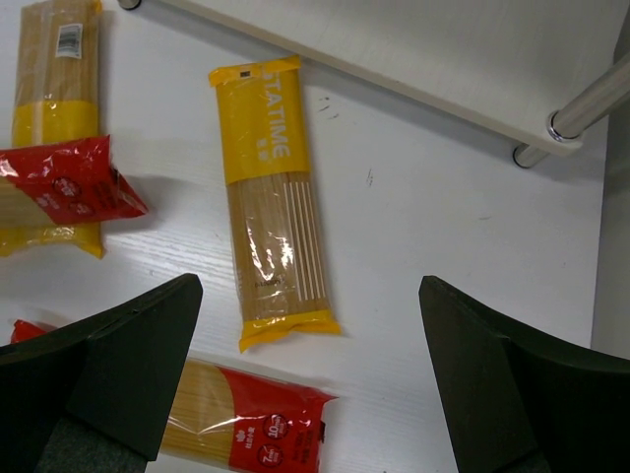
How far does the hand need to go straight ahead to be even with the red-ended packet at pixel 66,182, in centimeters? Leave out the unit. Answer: 15.0
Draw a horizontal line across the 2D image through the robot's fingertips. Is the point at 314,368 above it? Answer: no
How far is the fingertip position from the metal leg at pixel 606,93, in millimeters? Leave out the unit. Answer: 263
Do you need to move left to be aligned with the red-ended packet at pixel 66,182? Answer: yes
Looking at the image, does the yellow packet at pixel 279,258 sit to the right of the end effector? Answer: no
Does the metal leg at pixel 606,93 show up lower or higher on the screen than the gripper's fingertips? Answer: higher
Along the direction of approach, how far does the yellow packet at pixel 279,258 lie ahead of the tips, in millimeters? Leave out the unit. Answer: 126
